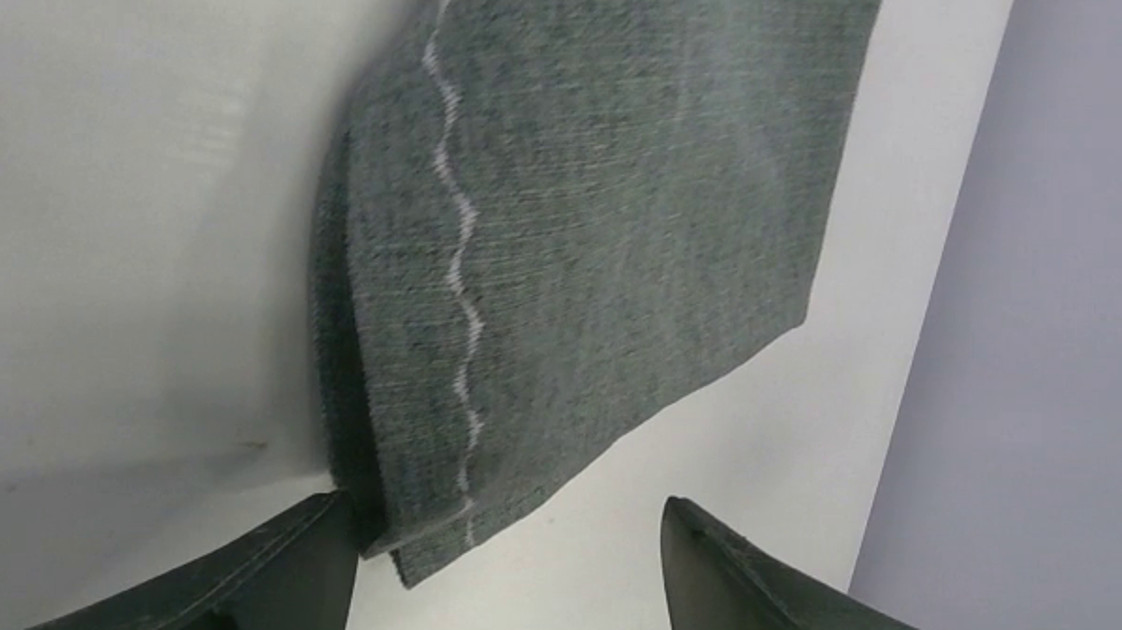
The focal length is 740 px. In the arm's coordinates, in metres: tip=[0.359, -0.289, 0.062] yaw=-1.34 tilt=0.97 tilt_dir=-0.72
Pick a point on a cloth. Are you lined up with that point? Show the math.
Cloth: at (578, 184)
Where the gripper would land if lowered vertically: (438, 478)
Gap right in the picture ≈ 0.037 m
Gap up in the picture ≈ 0.059 m
Picture right, in the arm's axes = (cos(yaw), sin(yaw)) = (cos(-1.34), sin(-1.34)) = (0.229, -0.973)
Picture up, in the arm's axes = (-sin(yaw), cos(yaw)) = (0.973, 0.229)
Move = gap right · picture right + gap up · picture up = 0.037 · (0.229, -0.973) + 0.059 · (0.973, 0.229) = (0.066, -0.022) m
Target = tip + move = (0.359, -0.289) + (0.066, -0.022) = (0.425, -0.311) m
Length of the move = √(0.066² + (-0.022)²) = 0.070 m
Lined up (within 0.02 m)? 0.070 ≥ 0.02, so no
